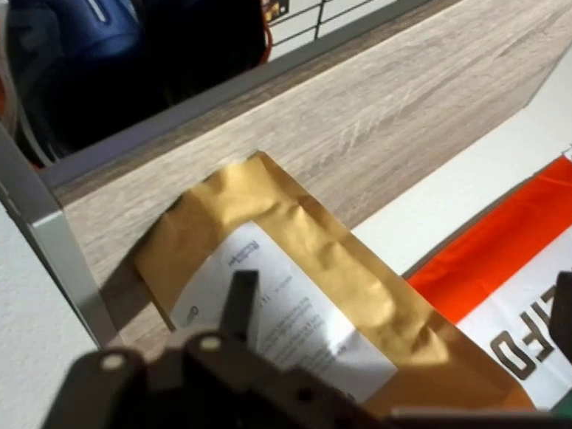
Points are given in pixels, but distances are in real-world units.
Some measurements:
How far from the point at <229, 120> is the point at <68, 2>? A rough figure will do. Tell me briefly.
I get 13 cm.
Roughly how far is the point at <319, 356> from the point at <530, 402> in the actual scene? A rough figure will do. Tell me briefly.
roughly 10 cm
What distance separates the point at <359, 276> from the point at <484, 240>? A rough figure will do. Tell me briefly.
Approximately 87 cm.
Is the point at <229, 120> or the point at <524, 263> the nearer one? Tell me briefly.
The point at <229, 120> is closest.
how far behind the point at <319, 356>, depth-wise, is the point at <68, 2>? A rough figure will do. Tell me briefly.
By about 7 cm.
